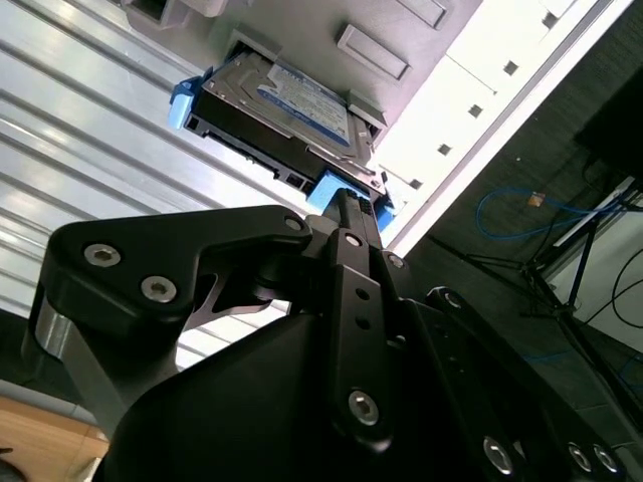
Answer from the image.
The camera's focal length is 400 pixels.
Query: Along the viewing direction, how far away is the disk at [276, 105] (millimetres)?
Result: 205 millimetres
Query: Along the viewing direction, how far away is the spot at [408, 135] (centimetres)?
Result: 34.1 centimetres
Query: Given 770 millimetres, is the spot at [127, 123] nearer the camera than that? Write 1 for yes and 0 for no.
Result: 1
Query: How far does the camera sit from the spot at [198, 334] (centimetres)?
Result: 46.8 centimetres
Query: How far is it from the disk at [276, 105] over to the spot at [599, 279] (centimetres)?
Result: 141.5 centimetres
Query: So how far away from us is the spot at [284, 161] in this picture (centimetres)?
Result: 19.3 centimetres
